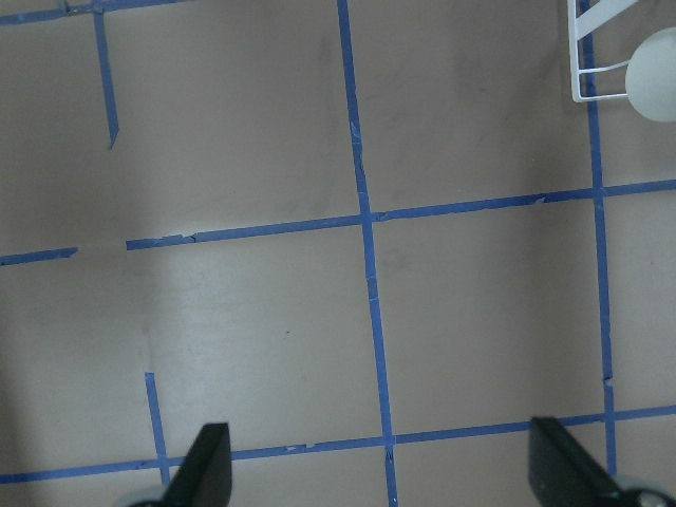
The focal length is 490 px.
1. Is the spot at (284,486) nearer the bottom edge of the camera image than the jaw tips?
yes
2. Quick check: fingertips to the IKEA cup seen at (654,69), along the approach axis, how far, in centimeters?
around 24.3 cm
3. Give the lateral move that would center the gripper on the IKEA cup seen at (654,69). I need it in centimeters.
right by 23.3 cm
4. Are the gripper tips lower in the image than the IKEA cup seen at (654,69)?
yes
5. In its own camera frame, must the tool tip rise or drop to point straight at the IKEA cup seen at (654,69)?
up
